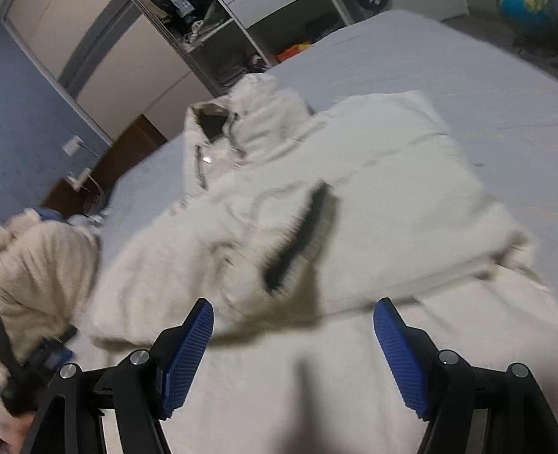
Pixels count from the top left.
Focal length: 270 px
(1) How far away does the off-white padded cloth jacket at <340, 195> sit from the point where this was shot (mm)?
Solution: 209 millimeters
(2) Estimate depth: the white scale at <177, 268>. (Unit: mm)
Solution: I can't tell, because I don't see any white scale.
